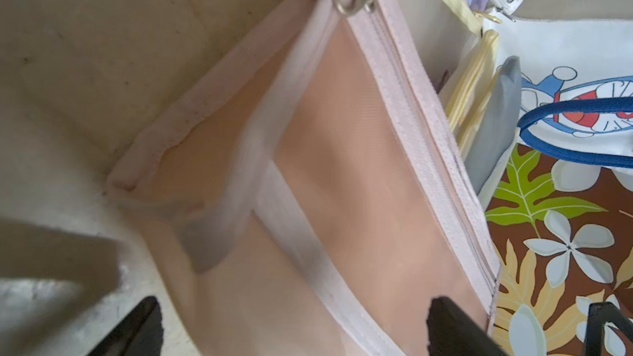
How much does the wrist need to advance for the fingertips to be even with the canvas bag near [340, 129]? 2.7 centimeters
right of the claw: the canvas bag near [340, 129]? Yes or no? yes
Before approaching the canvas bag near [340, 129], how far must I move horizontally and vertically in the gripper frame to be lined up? 1.3 centimeters right, 4.3 centimeters up
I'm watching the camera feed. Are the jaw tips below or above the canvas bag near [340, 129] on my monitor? below
